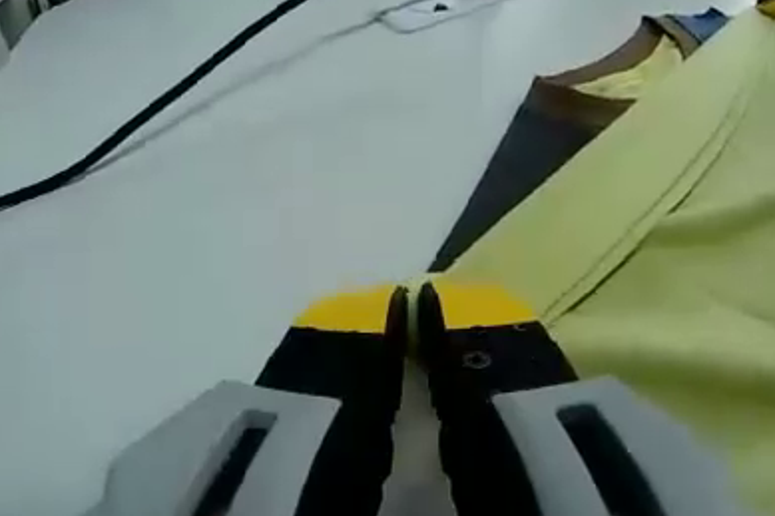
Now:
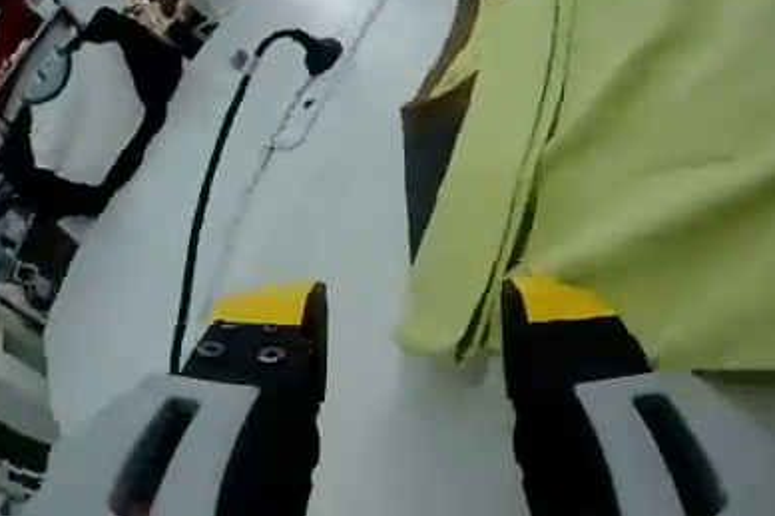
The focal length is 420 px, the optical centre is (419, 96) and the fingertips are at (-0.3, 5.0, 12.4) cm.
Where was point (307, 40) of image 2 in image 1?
out of view
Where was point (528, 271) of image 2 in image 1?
[575, 327]
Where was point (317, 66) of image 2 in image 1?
out of view
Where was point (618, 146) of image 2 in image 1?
[720, 262]
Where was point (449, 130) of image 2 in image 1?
[577, 133]
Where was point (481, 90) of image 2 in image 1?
[626, 122]
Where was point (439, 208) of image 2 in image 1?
[536, 198]
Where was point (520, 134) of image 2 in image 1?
[651, 190]
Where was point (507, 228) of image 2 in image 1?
[591, 270]
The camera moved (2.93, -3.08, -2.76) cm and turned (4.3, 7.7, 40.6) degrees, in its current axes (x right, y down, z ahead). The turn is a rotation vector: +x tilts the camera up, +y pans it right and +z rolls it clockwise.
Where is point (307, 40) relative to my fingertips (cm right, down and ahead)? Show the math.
In image 1: out of view, so can't triangulate
Depth ≈ 35.1 cm
Right of the camera ≈ -9.6 cm
Down from the camera ≈ -4.8 cm
Offset = (right, down, depth) - fingertips = (-9.6, -4.8, 35.1) - (-0.3, 5.0, 12.4) = (-9.3, -9.8, 22.7) cm
Would closing now pinch that exact spot? no
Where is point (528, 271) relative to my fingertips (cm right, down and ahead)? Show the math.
In image 1: (575, 327)
Lens distortion: too large to triangulate
Depth ≈ 13.3 cm
Right of the camera ≈ 3.8 cm
Down from the camera ≈ 6.1 cm
Offset = (right, down, depth) - fingertips = (3.8, 6.1, 13.3) - (-0.3, 5.0, 12.4) = (4.1, 1.1, 0.9) cm
Would closing now pinch that exact spot? maybe
